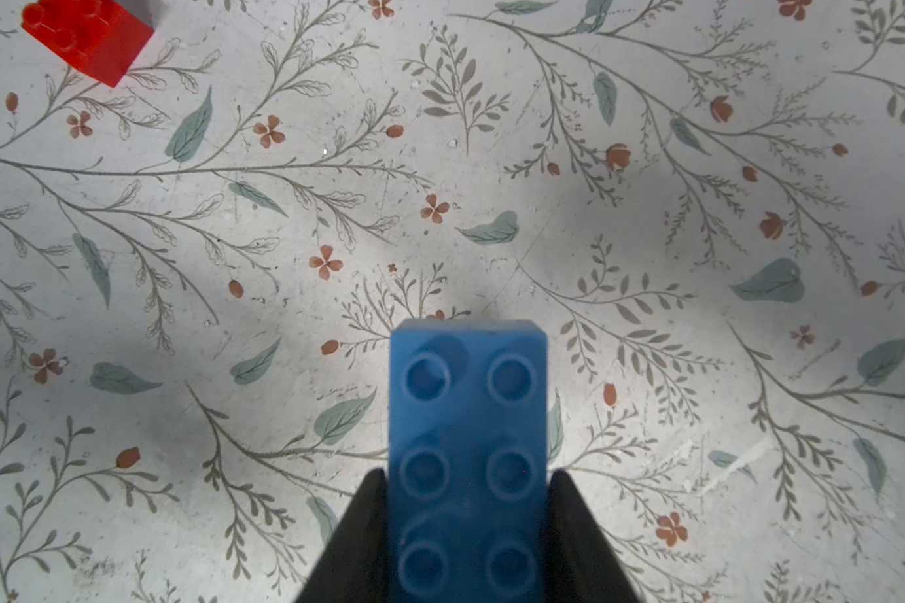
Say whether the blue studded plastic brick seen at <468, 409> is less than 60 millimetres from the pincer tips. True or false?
True
